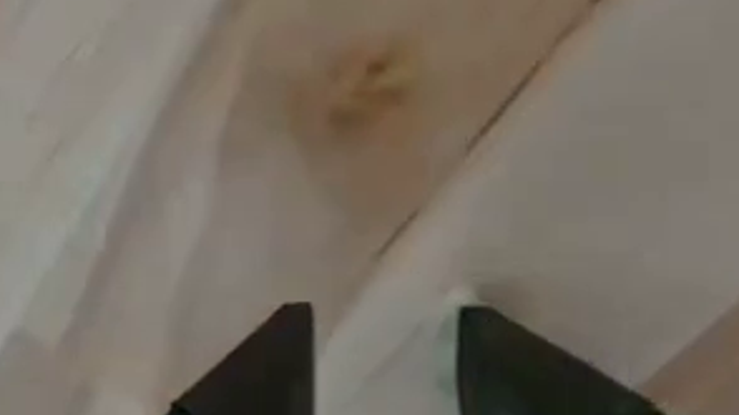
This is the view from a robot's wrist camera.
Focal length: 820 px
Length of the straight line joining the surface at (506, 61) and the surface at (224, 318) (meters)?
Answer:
0.060
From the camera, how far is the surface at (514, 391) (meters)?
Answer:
0.083
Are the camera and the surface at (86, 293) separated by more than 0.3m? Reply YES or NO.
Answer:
NO
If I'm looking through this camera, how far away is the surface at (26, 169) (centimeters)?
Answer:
12.0
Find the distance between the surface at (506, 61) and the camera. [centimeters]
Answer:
10.8
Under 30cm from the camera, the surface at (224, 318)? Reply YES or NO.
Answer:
YES
